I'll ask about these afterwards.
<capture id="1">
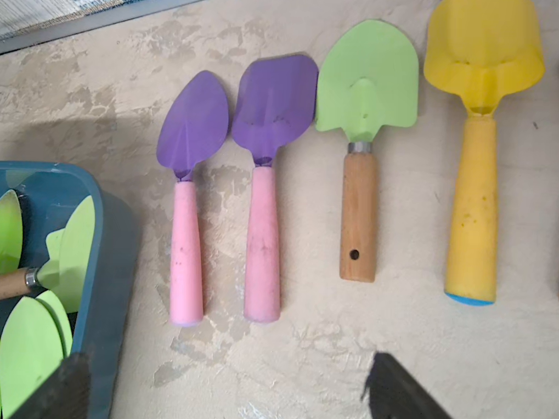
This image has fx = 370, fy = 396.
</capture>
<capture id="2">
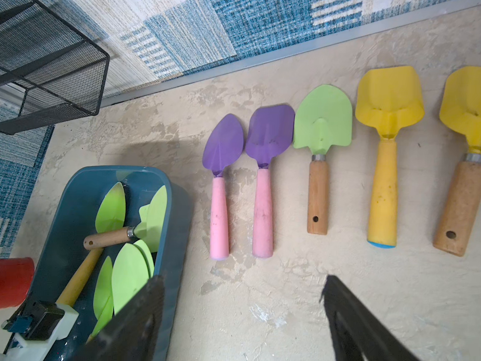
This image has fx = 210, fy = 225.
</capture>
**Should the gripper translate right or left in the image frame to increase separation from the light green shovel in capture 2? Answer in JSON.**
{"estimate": "left"}

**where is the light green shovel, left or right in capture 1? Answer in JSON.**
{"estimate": "right"}

